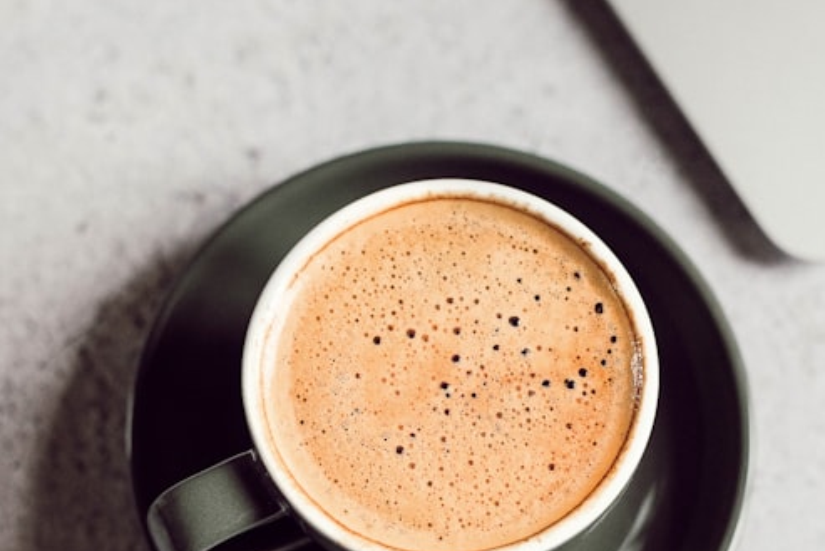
In this picture, how far from the camera is the cup handle, in cm? Answer: 45.4 cm
